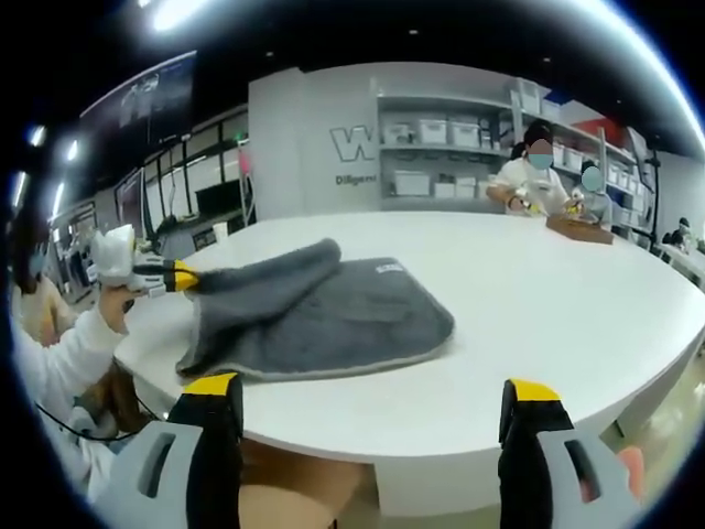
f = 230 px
**From where this photo was taken, how far away is the point at column 481, row 90? Reply in plain English.**
Somewhere near 6.6 ft.

**From where this photo was taken, how far away is the towel at column 331, row 313? Reply in plain English.**
Somewhere near 1.1 ft.

**From where this photo was taken, how far away is the table at column 552, row 332? Reply in plain English.**
Somewhere near 0.8 ft.

**From where this photo was taken, how far away is the point at column 292, row 151? Reply in plain English.**
Somewhere near 8.2 ft.

**From where this photo was taken, how far away is the point at column 434, row 443? Reply in plain English.**
Somewhere near 0.5 ft.

**From where this photo was taken, how far away is the point at column 197, row 216? Reply in plain English.**
Somewhere near 7.4 ft.

**Is the point at column 275, row 452 nearer to the point the photo was taken from than the point at column 235, row 117?**
Yes

**The point at column 398, row 83 is less than 3 ft from camera, true?**
No

